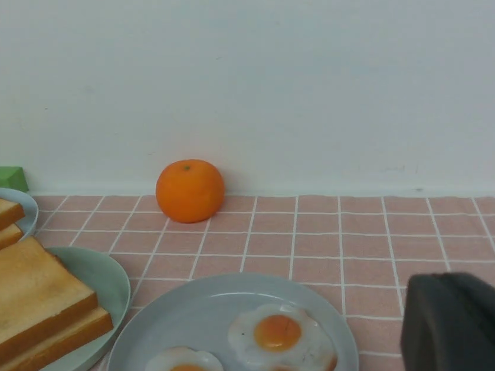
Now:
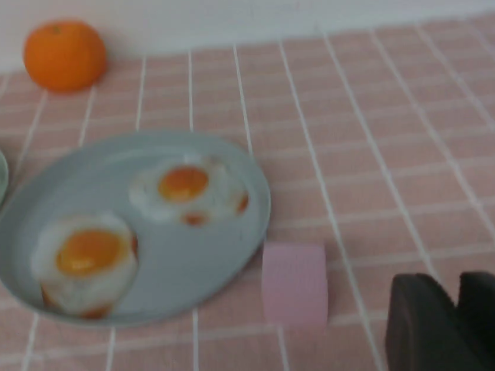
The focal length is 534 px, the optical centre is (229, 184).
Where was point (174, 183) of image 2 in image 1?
[270, 331]
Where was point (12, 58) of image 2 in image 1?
[147, 183]
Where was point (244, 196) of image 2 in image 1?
[333, 358]
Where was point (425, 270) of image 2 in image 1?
out of view
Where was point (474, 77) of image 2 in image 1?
out of view
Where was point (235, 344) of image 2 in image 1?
out of view
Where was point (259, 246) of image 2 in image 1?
out of view
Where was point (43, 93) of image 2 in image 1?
[167, 220]
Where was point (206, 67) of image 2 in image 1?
[311, 215]
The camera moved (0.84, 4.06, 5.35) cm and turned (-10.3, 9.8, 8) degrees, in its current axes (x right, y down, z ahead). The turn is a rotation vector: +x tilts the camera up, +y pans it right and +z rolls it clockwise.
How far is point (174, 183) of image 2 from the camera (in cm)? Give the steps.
Match in image 1: (270, 331)
Lens distortion: small
Without the rotation = (270, 331) rotated by (10.3, -9.8, -8) degrees = (192, 231)
Disparity in y = 231 − 183 = 48 px
Pixels from centre = 231 − 184 = 47 px
Depth = (focal length × move down − pixels from centre × move ahead) / disparity = (534 × 4.06 − 47 × 5.35) / 48 = (2168.04 − 251.45) / 48 = 1916.59 / 48 = 39.9 cm
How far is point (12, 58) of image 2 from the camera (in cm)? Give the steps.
Match in image 1: (147, 183)
Lens distortion: small
Without the rotation = (147, 183) rotated by (10.3, -9.8, -8) degrees = (42, 103)
Disparity in y = 103 − 58 = 45 px
Pixels from centre = 103 − 184 = -81 px
Depth = (focal length × move down − pixels from centre × move ahead) / disparity = (534 × 4.06 − (-81) × 5.35) / 45 = (2168.04 − (-433.35)) / 45 = 2601.39 / 45 = 57.8 cm
